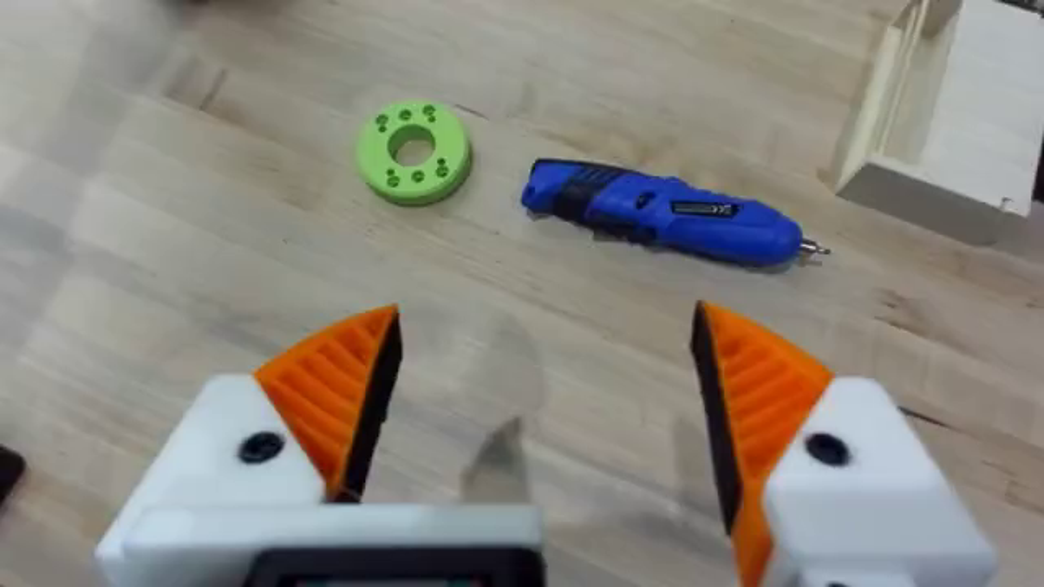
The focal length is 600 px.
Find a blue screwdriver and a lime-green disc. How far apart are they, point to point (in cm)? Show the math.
Blue screwdriver: at (646, 209), depth ≈ 42.9 cm
Lime-green disc: at (408, 121), depth ≈ 47.7 cm
Difference across the image ≈ 19.6 cm
Depth difference = 47.7 - 42.9 = 4.8 cm
Total distance = √(difference across the image² + depth difference²) = √(19.6² + 4.8²) = 20.2 cm
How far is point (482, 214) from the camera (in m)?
0.473
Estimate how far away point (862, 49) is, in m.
0.521
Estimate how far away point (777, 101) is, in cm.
50.4
